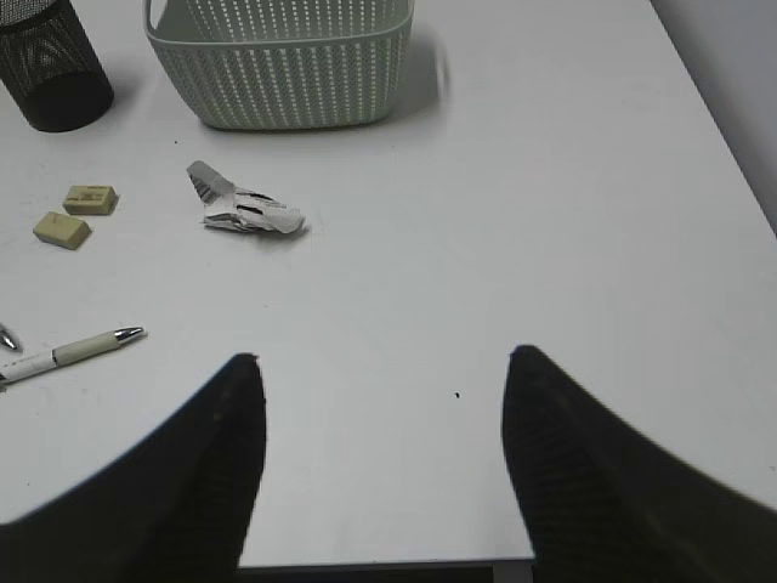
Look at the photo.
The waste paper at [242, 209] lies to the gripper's left.
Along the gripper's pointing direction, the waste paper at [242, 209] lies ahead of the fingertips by 31.6 cm.
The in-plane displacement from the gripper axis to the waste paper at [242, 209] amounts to 9.8 cm to the left and 6.7 cm down.
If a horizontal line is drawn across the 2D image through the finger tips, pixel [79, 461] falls below it.
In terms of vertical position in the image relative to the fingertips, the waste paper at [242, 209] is further up.
